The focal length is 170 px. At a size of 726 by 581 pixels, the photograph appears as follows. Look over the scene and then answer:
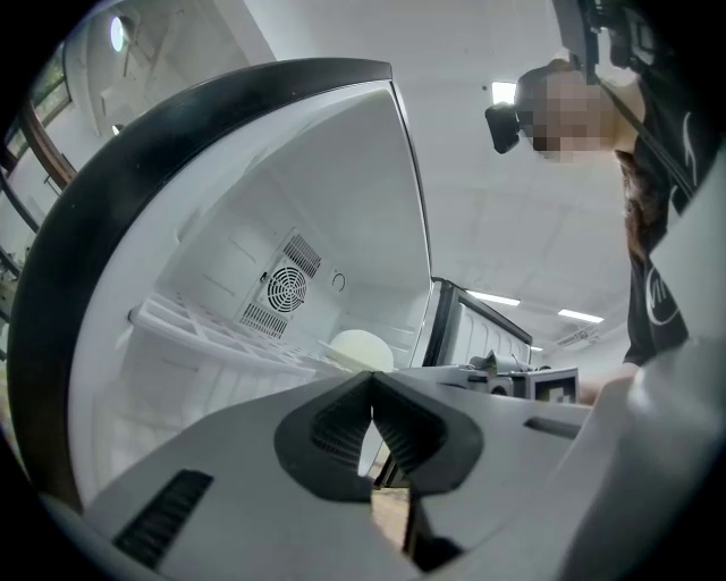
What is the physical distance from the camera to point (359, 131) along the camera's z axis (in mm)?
143

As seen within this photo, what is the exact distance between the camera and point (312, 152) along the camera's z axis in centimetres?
17.6

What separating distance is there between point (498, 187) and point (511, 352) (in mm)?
2724

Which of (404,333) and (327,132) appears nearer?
(327,132)

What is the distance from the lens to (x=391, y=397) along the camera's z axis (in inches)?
3.32

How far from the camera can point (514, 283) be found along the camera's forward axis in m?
2.760

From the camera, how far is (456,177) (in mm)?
2067

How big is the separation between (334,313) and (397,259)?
20.7 centimetres

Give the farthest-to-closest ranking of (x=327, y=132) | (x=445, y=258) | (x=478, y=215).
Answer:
(x=445, y=258), (x=478, y=215), (x=327, y=132)

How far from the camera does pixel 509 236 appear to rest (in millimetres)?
2392

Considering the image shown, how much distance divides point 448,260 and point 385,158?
12.385 feet

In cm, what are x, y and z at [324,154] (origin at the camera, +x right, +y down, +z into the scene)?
(-5.0, -16.9, 17.7)

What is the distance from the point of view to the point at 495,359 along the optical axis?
0.480 feet

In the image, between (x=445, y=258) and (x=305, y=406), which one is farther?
(x=445, y=258)

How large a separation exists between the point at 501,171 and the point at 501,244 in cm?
129.6

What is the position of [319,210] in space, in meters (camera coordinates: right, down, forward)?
(-0.079, -0.136, 0.272)

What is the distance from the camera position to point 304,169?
0.669 feet

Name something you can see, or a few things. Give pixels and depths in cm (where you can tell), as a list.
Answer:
- fan grille (284, 289): 27.8 cm
- plate (362, 348)
